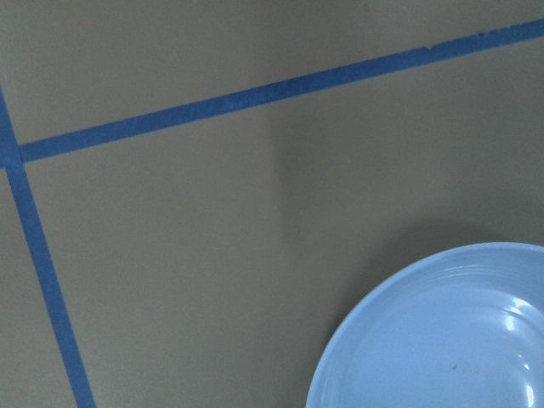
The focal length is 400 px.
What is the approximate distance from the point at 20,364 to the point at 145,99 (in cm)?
16.1

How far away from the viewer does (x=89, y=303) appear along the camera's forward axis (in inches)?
8.53

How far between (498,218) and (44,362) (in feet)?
0.877

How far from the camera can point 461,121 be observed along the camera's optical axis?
22.1cm

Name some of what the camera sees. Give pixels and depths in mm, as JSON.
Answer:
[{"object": "plate", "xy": [442, 340], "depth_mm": 225}]

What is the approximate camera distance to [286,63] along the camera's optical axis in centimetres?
21.3

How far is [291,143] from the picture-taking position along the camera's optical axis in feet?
0.710

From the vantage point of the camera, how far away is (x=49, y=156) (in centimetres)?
21.0

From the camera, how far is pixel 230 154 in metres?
0.215

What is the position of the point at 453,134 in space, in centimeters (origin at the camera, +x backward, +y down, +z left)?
(-22.1, -4.0, -10.1)

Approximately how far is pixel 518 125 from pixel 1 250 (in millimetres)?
293

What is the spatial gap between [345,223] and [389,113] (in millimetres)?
66

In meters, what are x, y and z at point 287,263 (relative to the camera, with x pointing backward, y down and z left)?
(-0.221, 0.032, -0.009)

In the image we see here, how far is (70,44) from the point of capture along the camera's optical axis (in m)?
0.206

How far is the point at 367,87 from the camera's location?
0.710 ft
